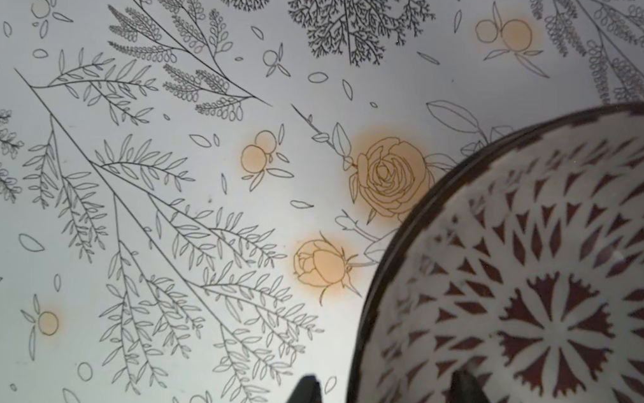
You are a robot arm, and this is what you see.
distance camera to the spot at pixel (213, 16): 6.7 inches
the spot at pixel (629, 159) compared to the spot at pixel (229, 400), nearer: the spot at pixel (629, 159)
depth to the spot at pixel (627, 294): 4.5 inches
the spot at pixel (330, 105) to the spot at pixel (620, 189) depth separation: 2.3 inches
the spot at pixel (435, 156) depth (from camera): 6.0 inches
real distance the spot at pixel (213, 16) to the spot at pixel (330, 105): 2.3 inches
